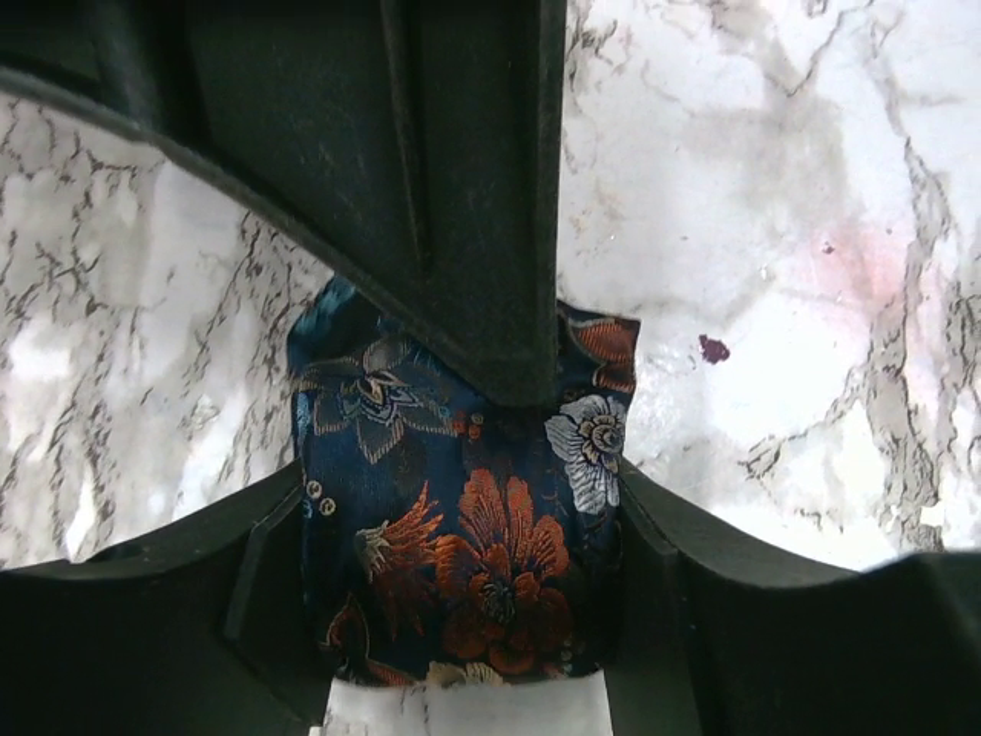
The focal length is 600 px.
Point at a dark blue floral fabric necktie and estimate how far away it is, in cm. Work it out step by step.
Location: (462, 532)
Opposite edges: (305, 477), (618, 502)
Apparent span = √((618 − 305)² + (502 − 477)²) = 314 px
Physical span ≈ 5.4 cm
Depth = focal length × physical span ÷ apparent span = 600 × 5.4 ÷ 314 = 10.3 cm
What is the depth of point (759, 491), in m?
0.164
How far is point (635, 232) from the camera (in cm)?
17.6
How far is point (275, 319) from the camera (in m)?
0.163
